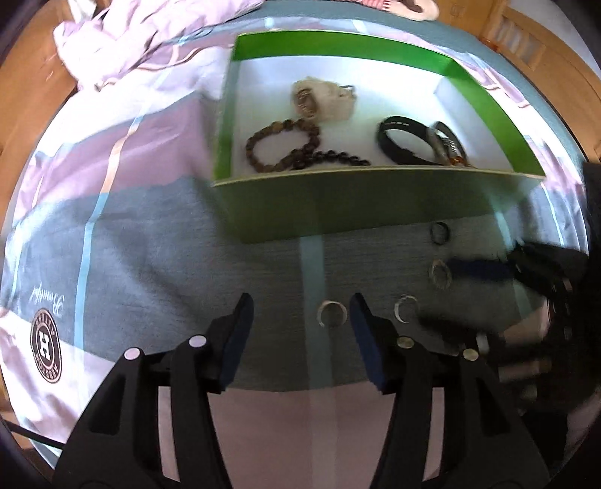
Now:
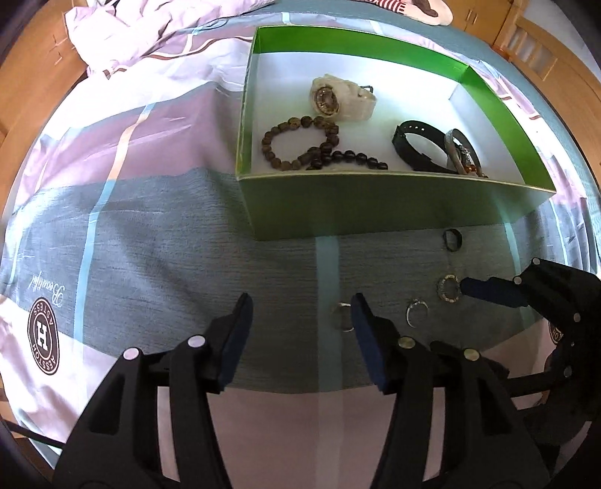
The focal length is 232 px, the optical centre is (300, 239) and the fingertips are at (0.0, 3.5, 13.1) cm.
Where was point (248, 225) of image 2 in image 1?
[233, 229]
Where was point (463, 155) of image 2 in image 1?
[448, 147]
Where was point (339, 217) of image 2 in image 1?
[323, 216]
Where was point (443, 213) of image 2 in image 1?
[430, 206]
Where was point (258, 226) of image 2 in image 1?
[245, 229]
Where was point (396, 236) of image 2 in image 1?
[382, 232]
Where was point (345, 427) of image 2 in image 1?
[338, 425]
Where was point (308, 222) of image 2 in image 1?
[292, 222]
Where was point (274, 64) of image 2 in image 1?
[256, 70]
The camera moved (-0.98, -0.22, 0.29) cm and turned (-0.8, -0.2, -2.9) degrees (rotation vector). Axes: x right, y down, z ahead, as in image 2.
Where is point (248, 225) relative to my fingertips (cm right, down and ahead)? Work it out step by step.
In image 1: (233, 229)
Lens distortion: small
Corrected for the turn = (233, 229) rotated by (0.8, 0.2, 2.9) degrees = (234, 222)
Shift in x = 234 - 248 = -14 px
Pixels from centre = 234 - 300 = -66 px
Depth = (focal length × move right - pixels from centre × move ahead) / shift = (232 × (-0.98) - (-66) × 0.29) / (-14) = (-227.36 - (-19.14)) / (-14) = -208.22 / (-14) = 14.9 cm
Right of the camera = (x - centre x) × depth / focal length = (248 - 300) × 14.9 / 232 = -3.3 cm
Down from the camera = (y - centre y) × depth / focal length = (225 - 239) × 14.9 / 232 = -0.9 cm
Offset = (right, down, depth) - fingertips = (-3.3, -0.9, 14.9) - (0.0, 3.5, 13.1) = (-3.3, -4.4, 1.8) cm
Between the fingers? no
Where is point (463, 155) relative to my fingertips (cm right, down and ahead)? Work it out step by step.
In image 1: (448, 147)
Lens distortion: too large to triangulate
Depth ≈ 15.9 cm
Right of the camera ≈ 14.6 cm
Down from the camera ≈ -7.5 cm
Offset = (right, down, depth) - fingertips = (14.6, -7.5, 15.9) - (0.0, 3.5, 13.1) = (14.6, -11.0, 2.8) cm
Between the fingers? no
